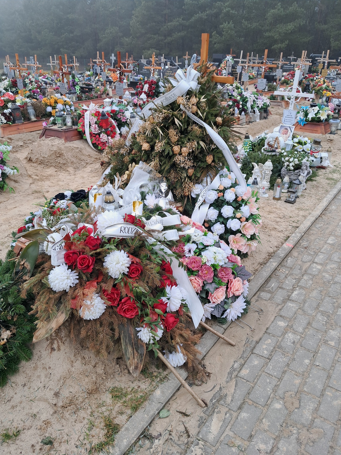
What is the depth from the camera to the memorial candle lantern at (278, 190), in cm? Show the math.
Edges: (278, 178), (276, 200)
True span parallel to the image plane ≈ 26.2 cm
Apparent span = √((278 − 276)² + (200 − 178)²) = 22 px
Focal length ≈ 350 px
Distance = focal length × true span / apparent span = 350 × 26.2 / 22 = 416.8 cm
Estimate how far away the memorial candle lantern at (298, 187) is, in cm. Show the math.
Edges: (297, 179), (297, 196)
True span parallel to the image plane ≈ 20.8 cm
Apparent span = 196 − 179 = 17 px
Distance = focal length × true span / apparent span = 350 × 20.8 / 17 = 428.2 cm
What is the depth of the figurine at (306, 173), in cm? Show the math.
Edges: (308, 161), (302, 189)
True span parallel to the image plane ≈ 35.1 cm
Apparent span = √((308 − 302)² + (189 − 161)²) = 29 px
Distance = focal length × true span / apparent span = 350 × 35.1 / 29 = 423.6 cm
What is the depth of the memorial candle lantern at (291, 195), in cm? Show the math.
Edges: (292, 188), (289, 203)
True span parallel to the image plane ≈ 17.5 cm
Apparent span = √((292 − 289)² + (203 − 188)²) = 15 px
Distance = focal length × true span / apparent span = 350 × 17.5 / 15 = 408.3 cm
